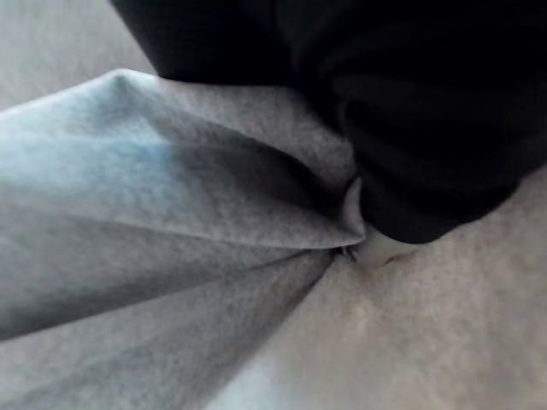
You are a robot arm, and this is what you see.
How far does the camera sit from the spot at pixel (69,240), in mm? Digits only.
76

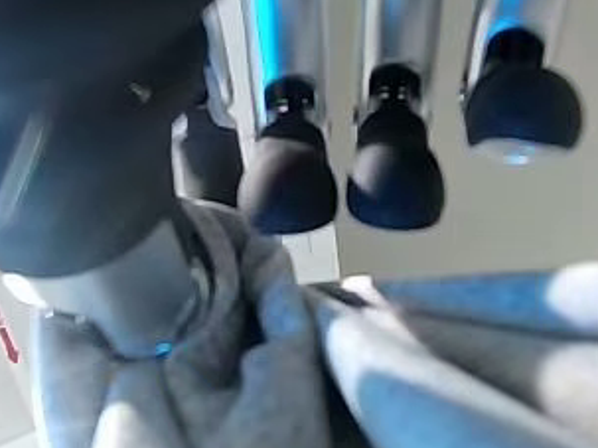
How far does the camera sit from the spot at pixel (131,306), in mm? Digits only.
103

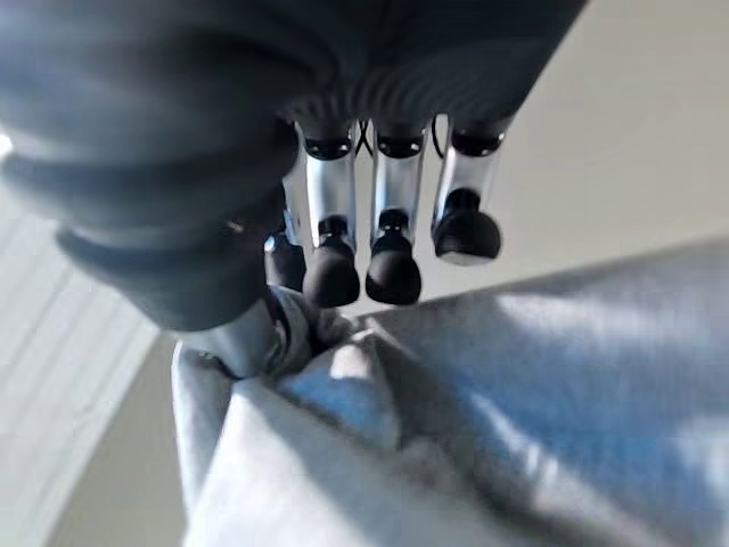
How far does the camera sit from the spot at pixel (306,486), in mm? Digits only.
77

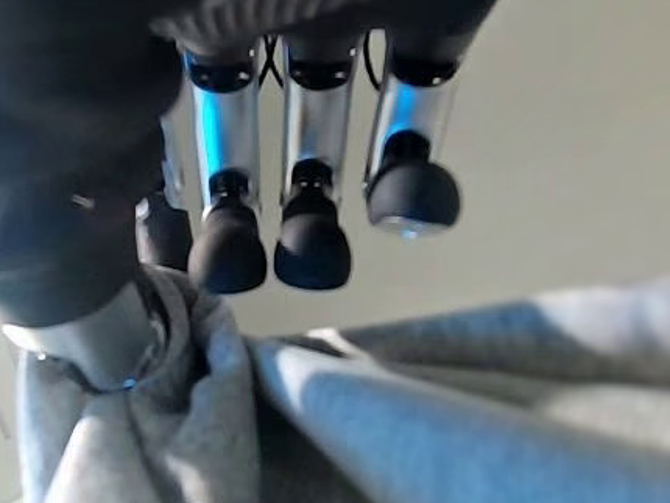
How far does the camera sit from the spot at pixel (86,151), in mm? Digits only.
63

